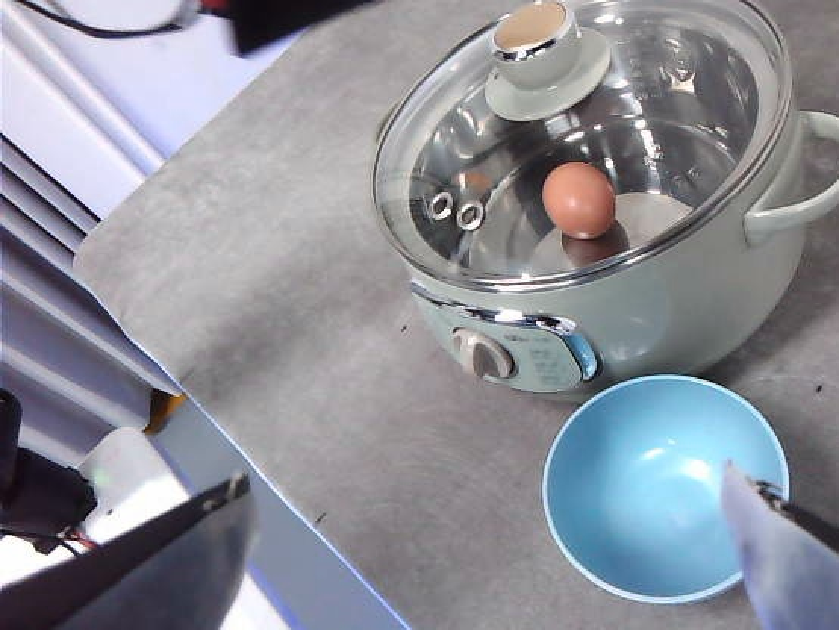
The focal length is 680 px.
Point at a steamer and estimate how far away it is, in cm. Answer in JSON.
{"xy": [667, 303], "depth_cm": 34.1}
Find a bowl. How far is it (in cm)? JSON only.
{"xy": [606, 523], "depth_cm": 37.9}
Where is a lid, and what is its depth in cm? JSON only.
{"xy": [667, 123], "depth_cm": 44.9}
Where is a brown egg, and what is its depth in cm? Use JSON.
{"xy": [579, 199], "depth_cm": 42.2}
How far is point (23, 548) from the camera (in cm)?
54.7
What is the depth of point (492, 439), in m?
0.451
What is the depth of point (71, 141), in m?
1.201
